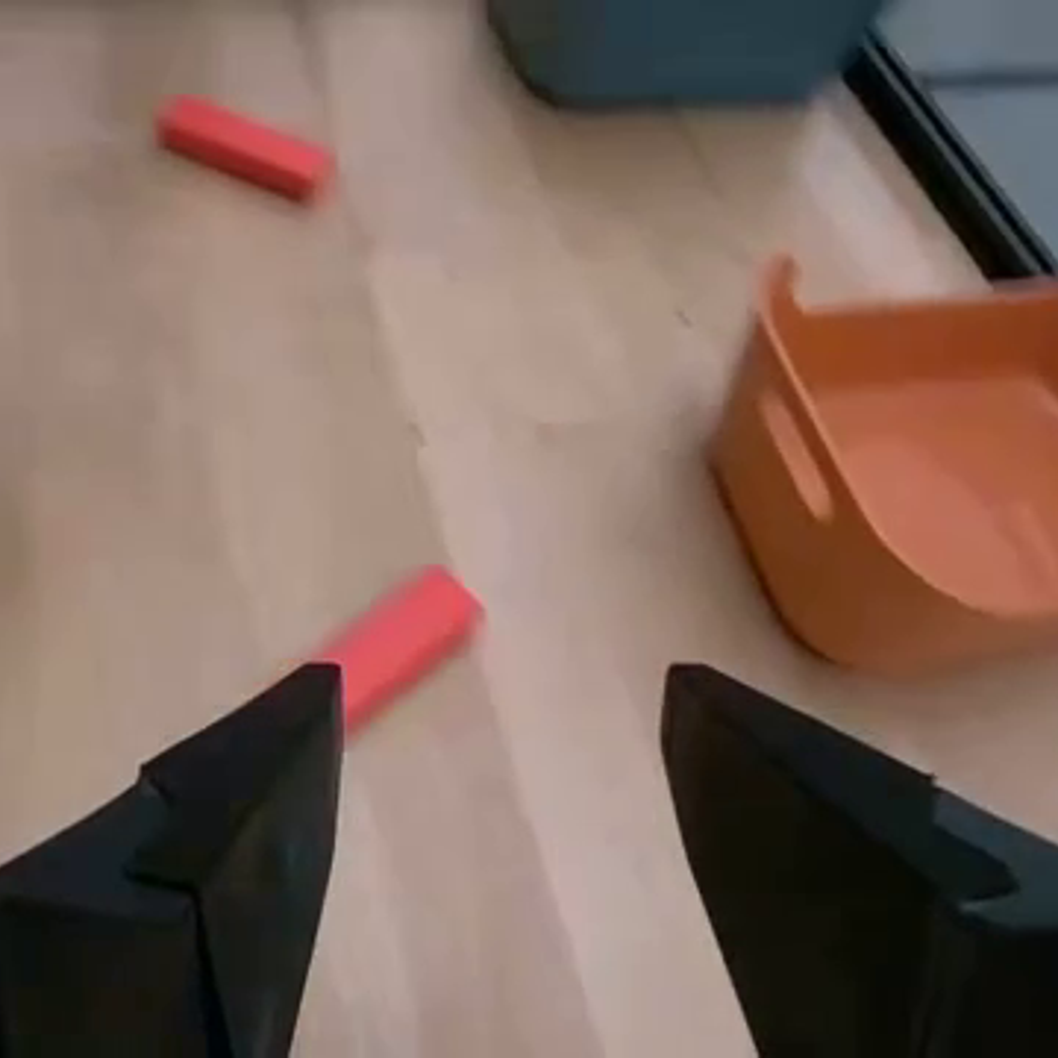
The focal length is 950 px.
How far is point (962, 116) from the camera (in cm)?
203.4
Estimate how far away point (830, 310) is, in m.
0.354
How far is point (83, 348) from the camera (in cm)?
36.2
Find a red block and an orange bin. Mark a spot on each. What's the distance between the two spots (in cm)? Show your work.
Red block: at (218, 136), depth ≈ 41.1 cm
Orange bin: at (1021, 459), depth ≈ 39.4 cm
Difference across the image ≈ 36.7 cm
Depth difference = 41.1 - 39.4 = 1.7 cm
Distance = √(difference across the image² + depth difference²) = √(36.7² + 1.7²) = 36.7 cm
